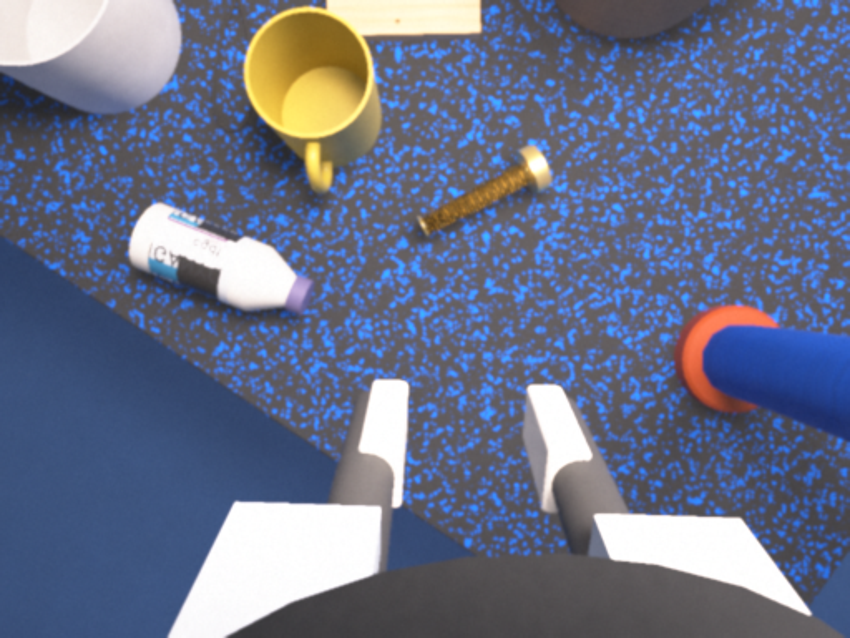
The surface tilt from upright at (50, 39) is 90°.
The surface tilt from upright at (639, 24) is 7°.
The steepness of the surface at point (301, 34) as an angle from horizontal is 90°.
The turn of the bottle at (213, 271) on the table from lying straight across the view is 22°.
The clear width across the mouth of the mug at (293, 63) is 83 millimetres.
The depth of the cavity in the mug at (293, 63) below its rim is 94 millimetres.
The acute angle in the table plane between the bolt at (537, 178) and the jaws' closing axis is 29°.
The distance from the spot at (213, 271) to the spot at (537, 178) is 262 millimetres.
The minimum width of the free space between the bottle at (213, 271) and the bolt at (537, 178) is 99 millimetres.
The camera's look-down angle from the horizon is 88°.
